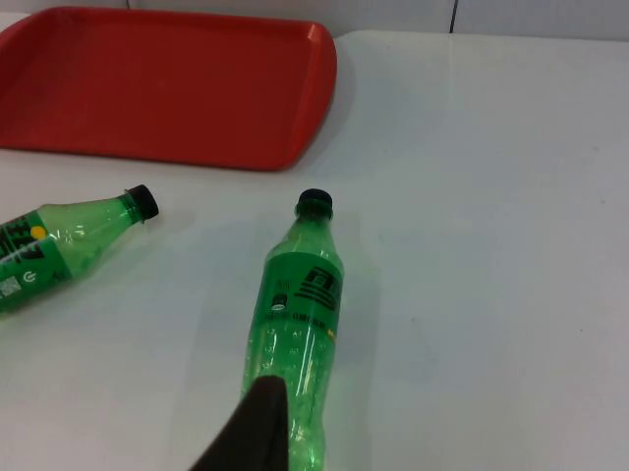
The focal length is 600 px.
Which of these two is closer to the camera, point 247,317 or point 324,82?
point 247,317

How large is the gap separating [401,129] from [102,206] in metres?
0.303

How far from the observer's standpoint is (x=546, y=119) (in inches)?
24.32

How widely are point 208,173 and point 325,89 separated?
16.0cm

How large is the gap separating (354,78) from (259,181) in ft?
0.629

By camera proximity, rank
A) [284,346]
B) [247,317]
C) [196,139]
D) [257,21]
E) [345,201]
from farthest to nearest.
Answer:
1. [257,21]
2. [196,139]
3. [345,201]
4. [247,317]
5. [284,346]

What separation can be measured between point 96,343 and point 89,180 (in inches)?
7.26

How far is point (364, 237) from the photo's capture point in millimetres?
516

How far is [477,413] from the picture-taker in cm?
41.1

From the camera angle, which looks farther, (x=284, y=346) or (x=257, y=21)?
(x=257, y=21)

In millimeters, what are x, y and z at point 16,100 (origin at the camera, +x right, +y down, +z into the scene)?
(-315, -162, 642)

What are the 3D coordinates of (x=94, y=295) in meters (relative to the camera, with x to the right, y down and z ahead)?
(-0.174, 0.035, 0.479)

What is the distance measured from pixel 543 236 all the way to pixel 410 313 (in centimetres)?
14.3

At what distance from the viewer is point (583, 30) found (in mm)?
713

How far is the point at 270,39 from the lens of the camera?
0.713m

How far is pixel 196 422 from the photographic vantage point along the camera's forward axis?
0.410m

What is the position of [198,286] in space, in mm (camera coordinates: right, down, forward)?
(-93, 27, 484)

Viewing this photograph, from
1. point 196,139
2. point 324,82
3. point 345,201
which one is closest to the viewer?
point 345,201

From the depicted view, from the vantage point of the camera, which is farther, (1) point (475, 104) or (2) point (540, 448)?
(1) point (475, 104)

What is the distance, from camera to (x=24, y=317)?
0.467 m

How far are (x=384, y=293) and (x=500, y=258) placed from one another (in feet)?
0.343

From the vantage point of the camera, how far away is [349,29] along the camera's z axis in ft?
2.442

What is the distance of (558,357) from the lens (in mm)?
439
